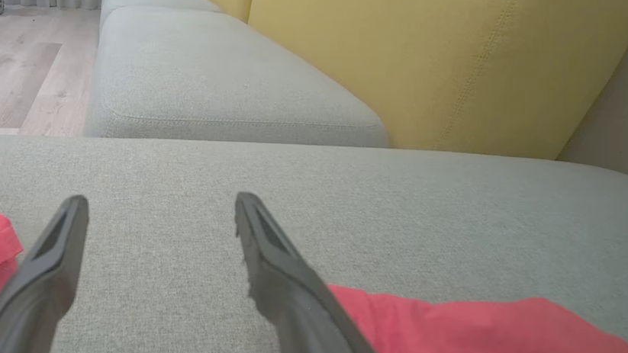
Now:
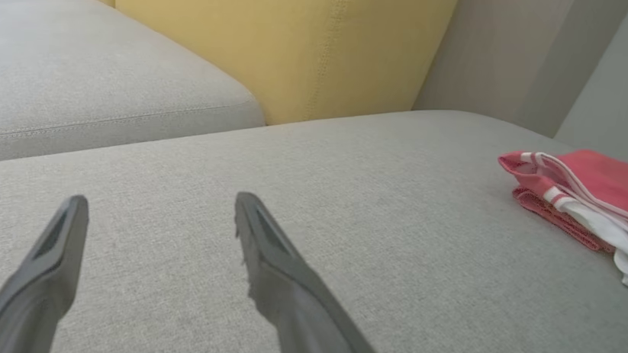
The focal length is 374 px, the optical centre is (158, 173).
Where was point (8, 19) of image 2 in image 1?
[157, 26]
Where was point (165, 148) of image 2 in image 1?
[299, 149]
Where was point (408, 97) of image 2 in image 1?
[554, 145]
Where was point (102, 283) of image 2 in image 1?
hidden
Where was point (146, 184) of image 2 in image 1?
[283, 172]
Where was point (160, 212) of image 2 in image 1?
[296, 193]
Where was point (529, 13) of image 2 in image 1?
out of view
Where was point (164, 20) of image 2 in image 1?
[297, 41]
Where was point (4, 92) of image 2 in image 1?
[159, 87]
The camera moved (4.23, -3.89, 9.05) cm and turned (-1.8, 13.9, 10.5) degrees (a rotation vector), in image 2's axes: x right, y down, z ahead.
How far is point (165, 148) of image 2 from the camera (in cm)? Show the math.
Match in image 1: (299, 149)
Lens distortion: small
With the camera's turn undone = (299, 149) rotated by (1.8, -13.9, -10.5) degrees = (196, 123)
Disparity in x = 196 − 165 = 31 px
Pixels from centre = 196 − 158 = 38 px
Depth = (focal length × move right − pixels from centre × move ahead) ÷ disparity = (374 × 4.23 − 38 × 9.05) ÷ 31 = (1582.02 − 343.9) ÷ 31 = 1238.12 ÷ 31 = 39.9 cm
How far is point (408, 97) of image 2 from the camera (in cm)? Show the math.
Match in image 1: (554, 145)
Lens distortion: too large to triangulate
Depth ≈ 72.4 cm
